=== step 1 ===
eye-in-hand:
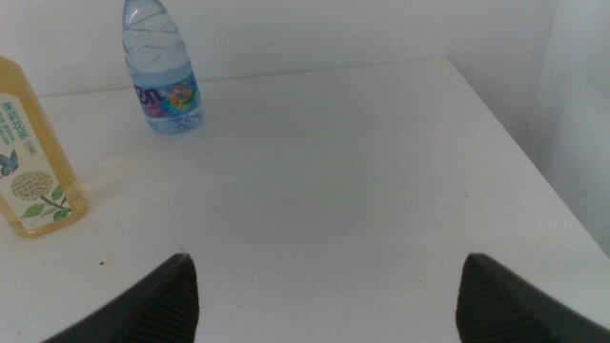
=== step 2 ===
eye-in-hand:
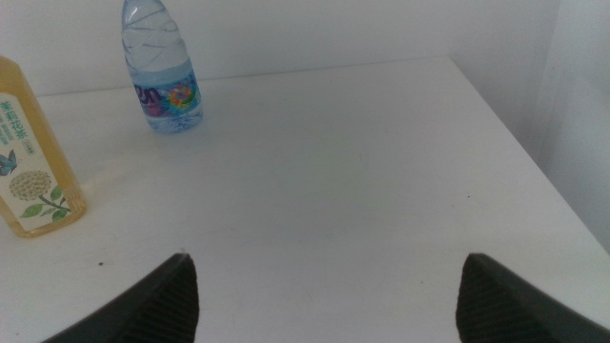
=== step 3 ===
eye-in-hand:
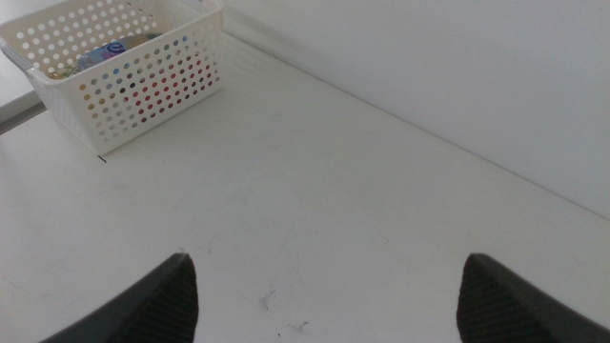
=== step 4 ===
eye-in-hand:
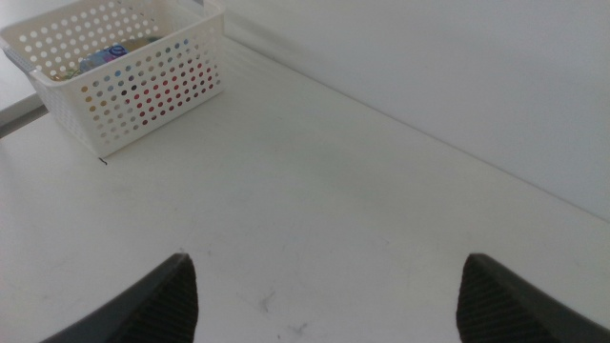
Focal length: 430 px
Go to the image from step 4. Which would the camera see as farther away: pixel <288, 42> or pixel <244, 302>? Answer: pixel <288, 42>
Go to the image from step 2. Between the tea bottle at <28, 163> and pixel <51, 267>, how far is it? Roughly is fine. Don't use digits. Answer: eighty-three millimetres
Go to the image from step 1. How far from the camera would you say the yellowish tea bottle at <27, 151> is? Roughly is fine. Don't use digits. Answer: three hundred thirty-five millimetres
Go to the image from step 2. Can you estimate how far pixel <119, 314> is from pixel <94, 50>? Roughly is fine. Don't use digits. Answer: five hundred ninety-two millimetres
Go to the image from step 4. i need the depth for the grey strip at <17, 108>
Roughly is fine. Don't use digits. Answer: six hundred eighty-two millimetres
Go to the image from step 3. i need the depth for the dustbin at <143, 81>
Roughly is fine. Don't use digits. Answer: five hundred eighty-seven millimetres
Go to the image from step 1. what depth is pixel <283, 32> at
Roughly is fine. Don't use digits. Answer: five hundred eighty-three millimetres
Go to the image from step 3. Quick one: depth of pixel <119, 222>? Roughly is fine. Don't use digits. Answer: five hundred forty-two millimetres
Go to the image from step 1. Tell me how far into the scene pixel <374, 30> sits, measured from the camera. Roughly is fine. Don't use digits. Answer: five hundred eighty-six millimetres
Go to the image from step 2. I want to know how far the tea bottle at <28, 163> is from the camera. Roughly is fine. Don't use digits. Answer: three hundred thirty-eight millimetres
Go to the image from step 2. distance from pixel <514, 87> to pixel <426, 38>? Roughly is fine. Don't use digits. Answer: one hundred sixty-four millimetres
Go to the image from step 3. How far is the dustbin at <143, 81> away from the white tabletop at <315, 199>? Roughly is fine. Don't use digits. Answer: two hundred eighty-three millimetres
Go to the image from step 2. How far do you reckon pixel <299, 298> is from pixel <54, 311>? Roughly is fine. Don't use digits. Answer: one hundred seventy millimetres
